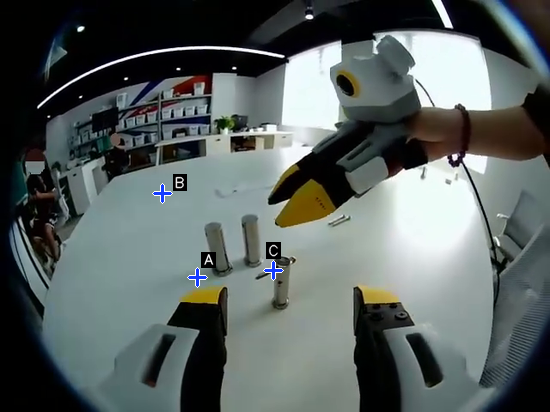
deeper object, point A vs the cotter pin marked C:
Point A.
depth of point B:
42.2 cm.
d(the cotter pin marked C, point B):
44.5 cm.
